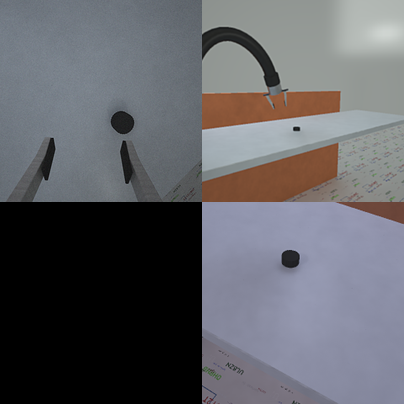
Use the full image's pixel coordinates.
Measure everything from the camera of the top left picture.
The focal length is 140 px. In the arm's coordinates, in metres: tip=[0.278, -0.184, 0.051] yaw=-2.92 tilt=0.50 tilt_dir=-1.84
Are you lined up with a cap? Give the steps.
Cap: at (122, 122)
Spot straight below the gripper: (71, 108)
Error right in the picture ~ 0.085 m
Error up in the picture ~ -0.023 m
Picture right, in the arm's axes = (cos(yaw), sin(yaw)) = (cos(-2.92), sin(-2.92)) = (-0.976, -0.220)
Picture up, in the arm's axes = (-sin(yaw), cos(yaw)) = (0.220, -0.976)
Move = error right * picture right + error up * picture up = 0.085 * (-0.976, -0.220) + (-0.023) * (0.220, -0.976) = (-0.088, 0.004) m
Target = tip + move = (0.278, -0.184) + (-0.088, 0.004) = (0.190, -0.180) m
Length of the move = sqrt((-0.088)**2 + 0.004**2) = 0.088 m
Lined up (within 0.02 m)? 0.088 >= 0.02, so no
